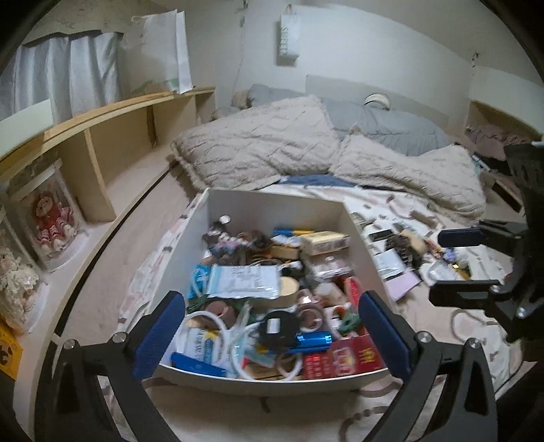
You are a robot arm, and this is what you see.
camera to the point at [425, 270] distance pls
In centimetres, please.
Roughly 37.2 cm.
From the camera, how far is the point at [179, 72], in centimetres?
54.9 cm, roughly.
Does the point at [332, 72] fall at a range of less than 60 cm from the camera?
Nope
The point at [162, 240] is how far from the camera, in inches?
Maybe 15.1 in.
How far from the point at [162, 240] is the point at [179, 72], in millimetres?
The distance is about 642 mm.
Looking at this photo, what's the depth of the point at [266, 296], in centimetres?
About 24.4 cm from the camera.
